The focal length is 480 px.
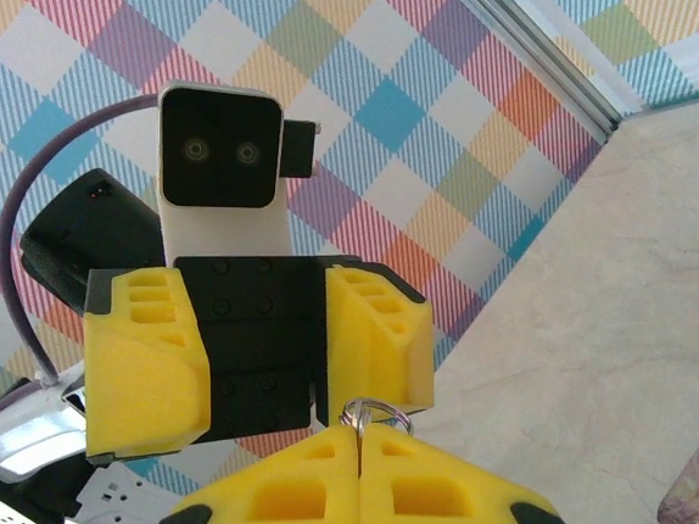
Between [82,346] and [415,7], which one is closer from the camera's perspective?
[82,346]

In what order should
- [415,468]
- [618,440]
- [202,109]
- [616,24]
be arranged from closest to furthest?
[415,468]
[202,109]
[618,440]
[616,24]

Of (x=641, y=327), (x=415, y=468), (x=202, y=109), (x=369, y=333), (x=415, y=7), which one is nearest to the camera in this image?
(x=415, y=468)

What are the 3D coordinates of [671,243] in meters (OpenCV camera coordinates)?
(0.351, -0.020, 0.516)

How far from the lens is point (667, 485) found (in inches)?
14.15

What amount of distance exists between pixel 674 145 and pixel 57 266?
0.707 metres

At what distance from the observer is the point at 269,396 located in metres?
0.182

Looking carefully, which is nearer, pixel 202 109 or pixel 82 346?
pixel 202 109

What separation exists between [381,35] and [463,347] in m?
0.506

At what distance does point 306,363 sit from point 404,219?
62.2 cm

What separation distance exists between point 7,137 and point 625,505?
844 millimetres

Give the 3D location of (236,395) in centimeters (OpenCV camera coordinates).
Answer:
(-4.2, 5.0, 17.7)

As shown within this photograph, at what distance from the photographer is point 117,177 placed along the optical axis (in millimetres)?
693

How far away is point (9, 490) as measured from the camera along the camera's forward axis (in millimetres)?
396

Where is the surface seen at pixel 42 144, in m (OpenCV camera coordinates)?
(-0.436, -0.167, 0.677)

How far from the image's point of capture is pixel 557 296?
2.029ft

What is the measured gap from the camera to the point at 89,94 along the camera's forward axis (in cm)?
68.4

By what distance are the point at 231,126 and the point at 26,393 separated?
0.343m

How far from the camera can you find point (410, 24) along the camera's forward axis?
2.525 ft

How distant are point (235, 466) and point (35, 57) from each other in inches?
26.44

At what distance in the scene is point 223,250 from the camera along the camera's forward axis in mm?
185

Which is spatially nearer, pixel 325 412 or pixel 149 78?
pixel 325 412

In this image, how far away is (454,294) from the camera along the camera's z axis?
0.823 meters
